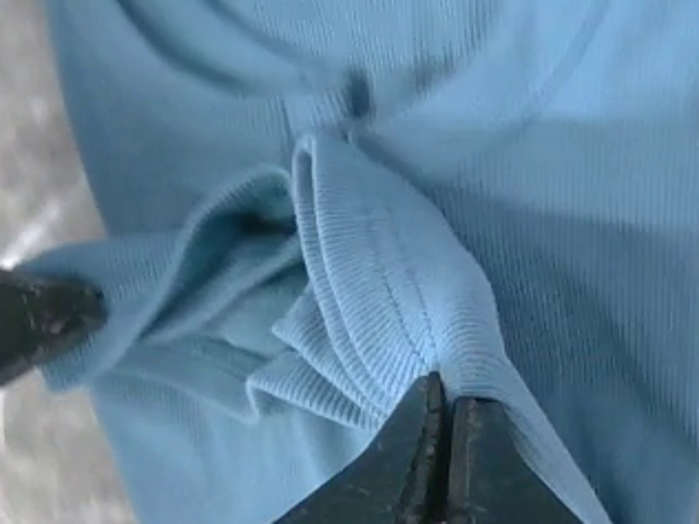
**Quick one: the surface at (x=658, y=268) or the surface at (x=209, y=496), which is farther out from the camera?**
the surface at (x=209, y=496)

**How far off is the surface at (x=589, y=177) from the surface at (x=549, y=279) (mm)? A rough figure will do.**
around 29 mm

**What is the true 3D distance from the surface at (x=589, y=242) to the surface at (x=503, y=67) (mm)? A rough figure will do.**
around 49 mm

